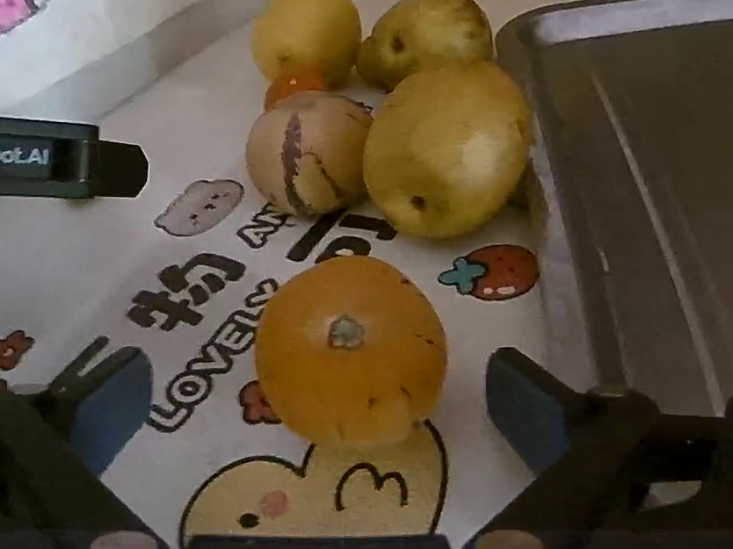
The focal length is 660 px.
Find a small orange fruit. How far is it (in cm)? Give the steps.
Position in the image: (351, 342)
Edge pixels: (256, 351), (446, 351)
Size in the image = 446 − 256 = 190 px
Actual size ≈ 3.8 cm
Distance = focal length × actual size / size in the image = 660 × 3.8 / 190 = 13.2 cm
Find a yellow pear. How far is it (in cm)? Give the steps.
Position in the image: (449, 140)
Edge pixels: (447, 66), (447, 237)
Size in the image = 237 − 66 = 171 px
Actual size ≈ 5.3 cm
Distance = focal length × actual size / size in the image = 660 × 5.3 / 171 = 20.5 cm
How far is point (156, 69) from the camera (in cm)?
40.1
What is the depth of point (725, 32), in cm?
28.5
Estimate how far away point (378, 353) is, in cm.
12.0
